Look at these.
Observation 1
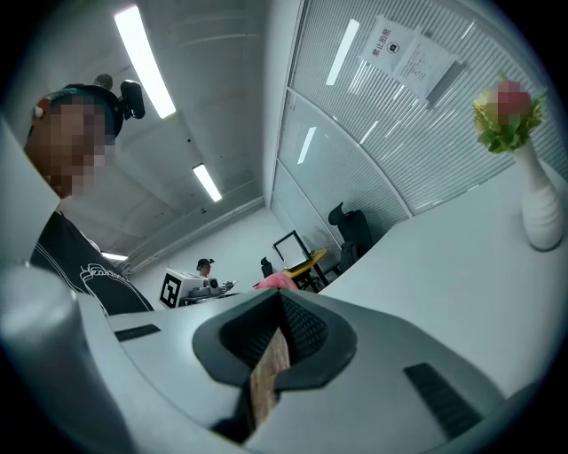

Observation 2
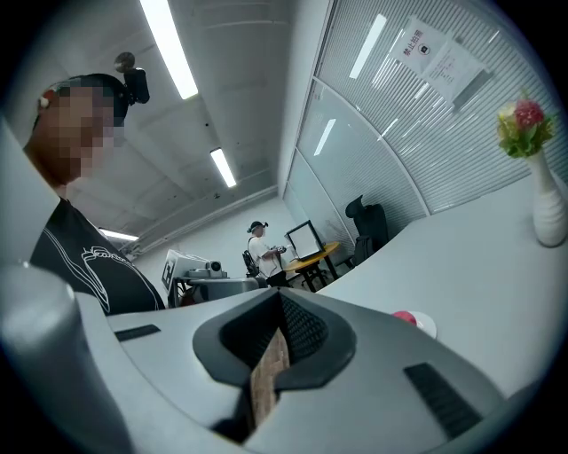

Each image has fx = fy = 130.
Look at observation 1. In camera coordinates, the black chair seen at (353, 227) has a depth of 120 cm.
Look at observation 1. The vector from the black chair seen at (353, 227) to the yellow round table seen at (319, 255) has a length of 90 cm.
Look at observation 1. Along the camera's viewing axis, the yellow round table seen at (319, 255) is 197 cm out.
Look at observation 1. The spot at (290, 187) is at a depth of 242 cm.
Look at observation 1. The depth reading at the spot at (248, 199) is 468 cm.
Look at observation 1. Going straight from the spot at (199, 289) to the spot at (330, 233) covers 196 cm.
